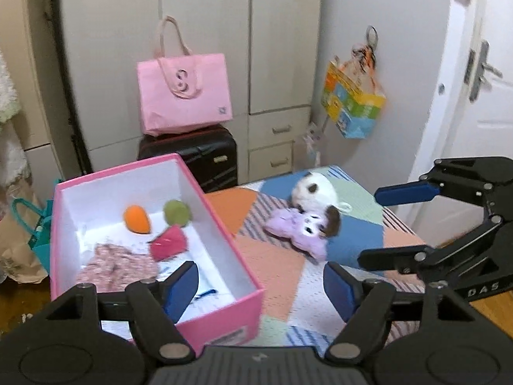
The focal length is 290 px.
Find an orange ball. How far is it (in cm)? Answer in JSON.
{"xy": [137, 218], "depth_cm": 43.8}
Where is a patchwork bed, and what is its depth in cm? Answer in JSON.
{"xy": [278, 270], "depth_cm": 41.3}
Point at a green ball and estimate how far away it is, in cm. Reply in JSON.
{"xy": [177, 212], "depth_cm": 45.3}
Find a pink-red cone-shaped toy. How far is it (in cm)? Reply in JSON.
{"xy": [169, 246], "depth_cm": 39.0}
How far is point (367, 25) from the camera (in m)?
0.900
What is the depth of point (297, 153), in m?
1.459
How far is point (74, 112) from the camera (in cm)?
92.3
